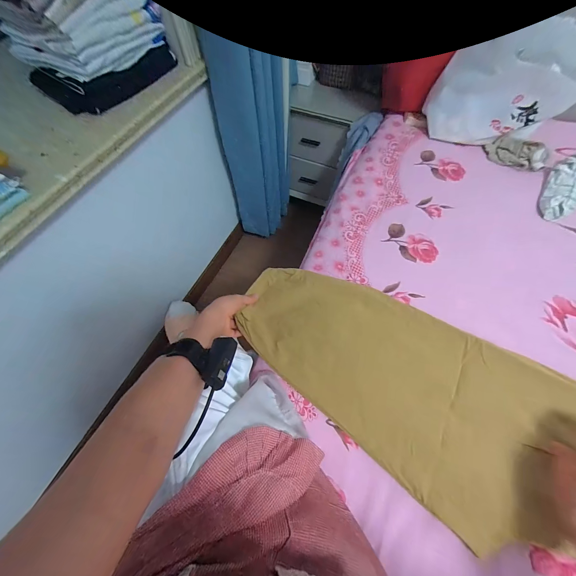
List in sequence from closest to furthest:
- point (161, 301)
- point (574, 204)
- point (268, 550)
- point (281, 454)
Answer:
1. point (268, 550)
2. point (281, 454)
3. point (574, 204)
4. point (161, 301)

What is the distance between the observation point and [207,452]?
0.361 metres

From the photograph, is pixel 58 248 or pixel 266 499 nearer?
pixel 266 499

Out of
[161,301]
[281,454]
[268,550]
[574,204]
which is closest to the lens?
[268,550]

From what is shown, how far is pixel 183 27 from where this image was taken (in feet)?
2.102

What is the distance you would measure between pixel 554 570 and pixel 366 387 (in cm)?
34.1

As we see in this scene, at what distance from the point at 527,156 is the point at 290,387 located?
2.745 ft

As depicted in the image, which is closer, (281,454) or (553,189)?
(281,454)

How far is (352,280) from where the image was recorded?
1.956 ft

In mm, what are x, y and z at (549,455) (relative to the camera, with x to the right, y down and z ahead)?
(411, 263, 420)

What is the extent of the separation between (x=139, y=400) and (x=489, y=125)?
976mm

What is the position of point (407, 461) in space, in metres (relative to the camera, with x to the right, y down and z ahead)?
(0.195, 0.282, 0.436)

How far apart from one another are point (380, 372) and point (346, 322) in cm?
11.3

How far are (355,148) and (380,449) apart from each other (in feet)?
2.723

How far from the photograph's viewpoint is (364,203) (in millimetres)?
693

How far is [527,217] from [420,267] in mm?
307

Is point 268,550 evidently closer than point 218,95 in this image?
Yes

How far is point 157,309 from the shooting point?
3.564ft

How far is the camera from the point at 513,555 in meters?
0.387

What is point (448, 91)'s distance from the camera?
0.680 metres

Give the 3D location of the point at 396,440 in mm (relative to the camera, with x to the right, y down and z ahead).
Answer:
(183, 257, 451)

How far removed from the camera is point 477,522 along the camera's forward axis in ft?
1.313

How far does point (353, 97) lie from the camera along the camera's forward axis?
0.984 m
